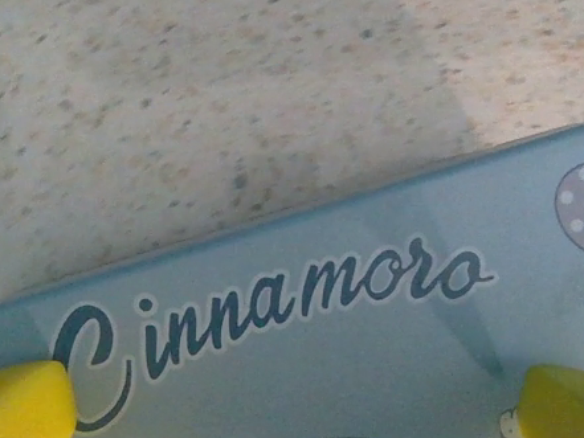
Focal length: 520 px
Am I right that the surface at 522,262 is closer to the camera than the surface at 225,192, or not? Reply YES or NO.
YES.

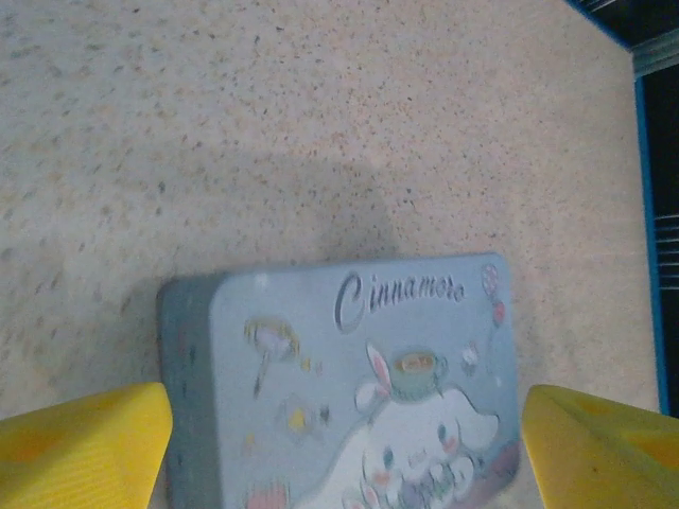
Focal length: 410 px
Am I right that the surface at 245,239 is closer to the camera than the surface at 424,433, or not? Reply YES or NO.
NO.

